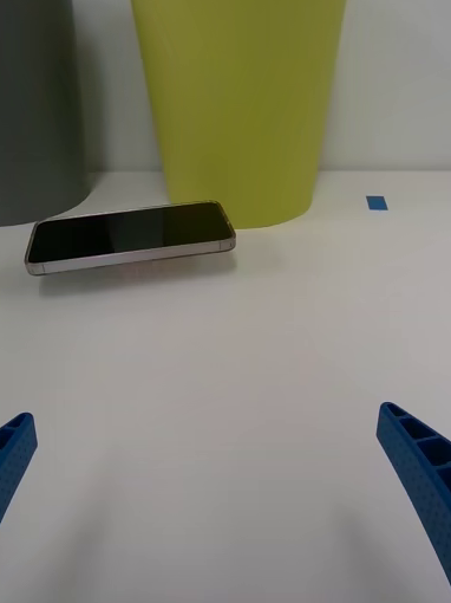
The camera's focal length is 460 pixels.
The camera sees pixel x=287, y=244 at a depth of 42.7 centimeters.
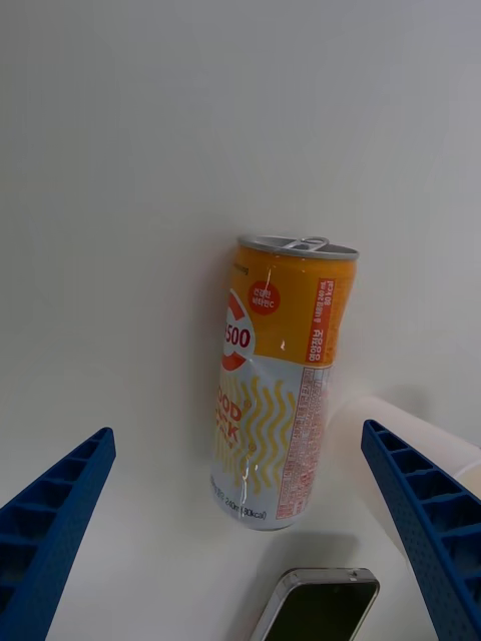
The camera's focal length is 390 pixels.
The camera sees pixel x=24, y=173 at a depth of 14.6 centimeters.
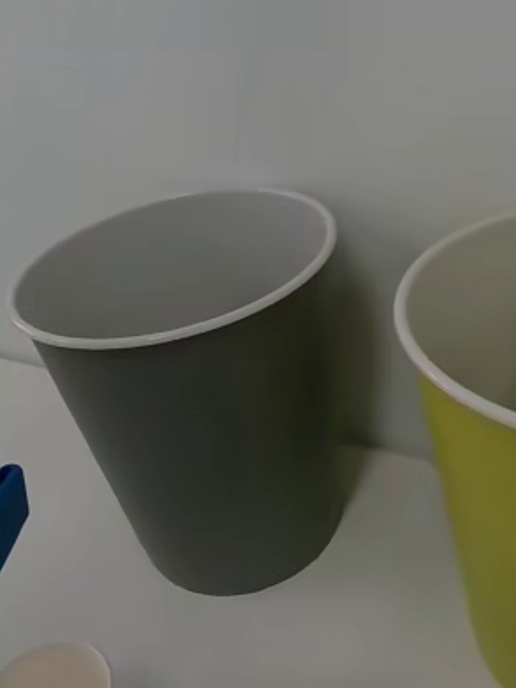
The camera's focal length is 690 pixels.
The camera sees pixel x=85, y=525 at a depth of 57.8 centimeters.
